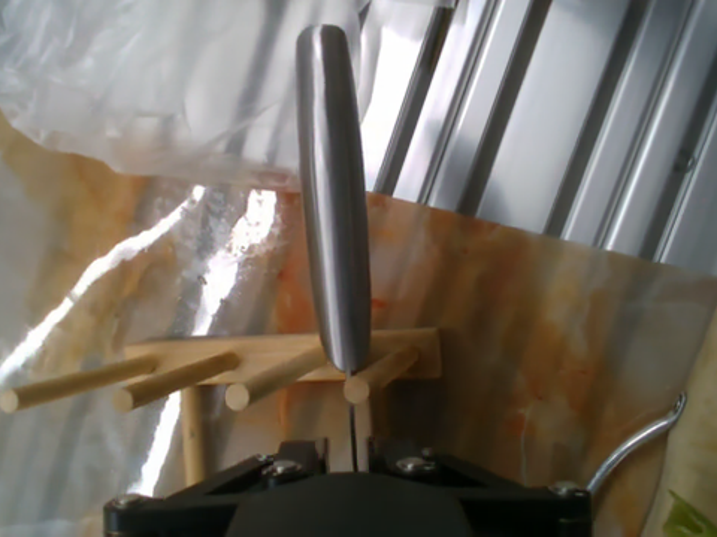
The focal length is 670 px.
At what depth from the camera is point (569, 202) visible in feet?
0.976

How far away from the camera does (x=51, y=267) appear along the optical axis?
0.358 metres

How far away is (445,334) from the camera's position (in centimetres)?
31.1

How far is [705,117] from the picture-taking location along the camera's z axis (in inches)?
11.16

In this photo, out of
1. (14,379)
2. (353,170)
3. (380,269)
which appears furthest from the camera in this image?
(14,379)

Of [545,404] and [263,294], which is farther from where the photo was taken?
[263,294]

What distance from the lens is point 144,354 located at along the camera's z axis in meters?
0.334

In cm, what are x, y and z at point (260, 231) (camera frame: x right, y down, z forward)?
(-4.8, -1.8, 33.2)

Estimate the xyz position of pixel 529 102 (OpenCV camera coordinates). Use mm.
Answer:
(76, -74, 301)

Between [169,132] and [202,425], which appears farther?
[202,425]

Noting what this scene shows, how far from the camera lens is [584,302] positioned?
29.5cm

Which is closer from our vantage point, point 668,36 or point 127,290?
point 668,36

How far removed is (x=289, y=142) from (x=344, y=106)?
0.422ft

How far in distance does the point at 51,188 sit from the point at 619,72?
28.4 centimetres

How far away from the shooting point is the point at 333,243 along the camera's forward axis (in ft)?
0.697

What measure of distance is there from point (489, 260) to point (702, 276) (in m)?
0.088

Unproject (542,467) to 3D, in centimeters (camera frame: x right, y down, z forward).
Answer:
(8.2, 8.8, 30.1)

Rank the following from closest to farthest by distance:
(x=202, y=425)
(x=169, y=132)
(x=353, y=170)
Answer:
(x=353, y=170), (x=169, y=132), (x=202, y=425)

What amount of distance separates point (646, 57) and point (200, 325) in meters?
0.241

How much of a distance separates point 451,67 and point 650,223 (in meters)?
0.112

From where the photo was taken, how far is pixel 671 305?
28.6 centimetres

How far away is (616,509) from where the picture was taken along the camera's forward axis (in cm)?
29.3

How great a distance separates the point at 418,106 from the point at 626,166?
0.096 meters
